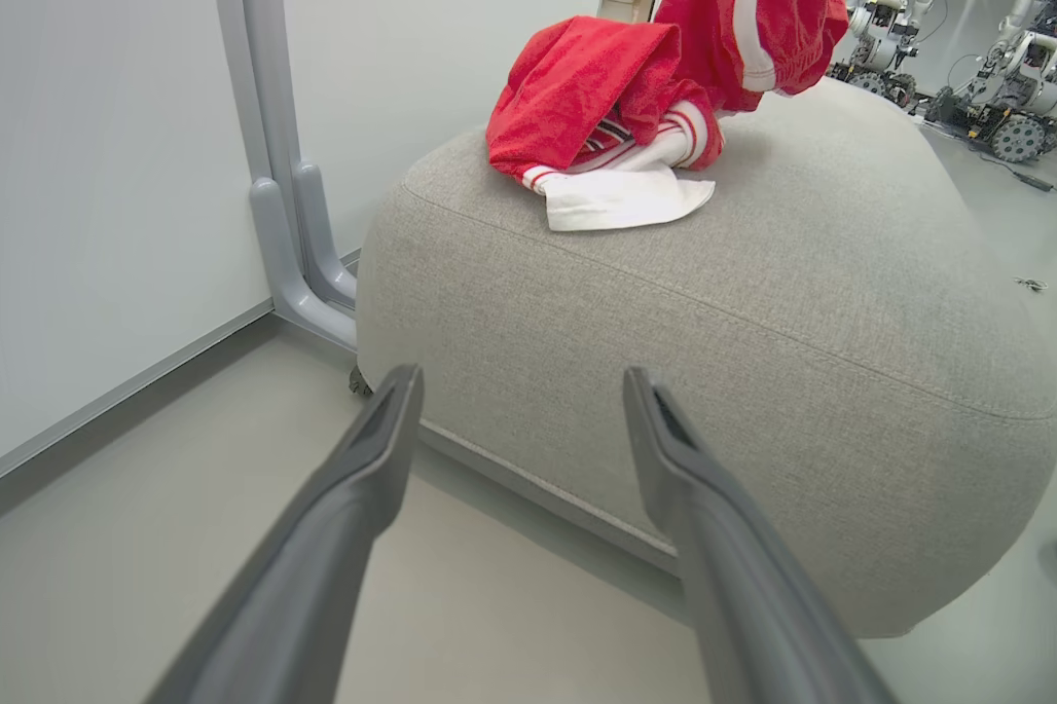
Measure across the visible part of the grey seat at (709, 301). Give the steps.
Actual size ≈ 50.8 cm
Opposite edges: (423, 159), (1052, 473)
Size in the image = √((1052 - 423)² + (473 - 159)²) = 703 px
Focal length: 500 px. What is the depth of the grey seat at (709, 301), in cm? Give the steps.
Distance = focal length × actual size / size in the image = 500 × 50.8 / 703 = 36.1 cm
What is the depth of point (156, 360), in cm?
55.7
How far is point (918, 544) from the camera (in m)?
0.32
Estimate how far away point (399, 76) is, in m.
0.72
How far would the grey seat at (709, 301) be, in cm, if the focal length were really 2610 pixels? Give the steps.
Distance = focal length × actual size / size in the image = 2610 × 50.8 / 703 = 188.6 cm
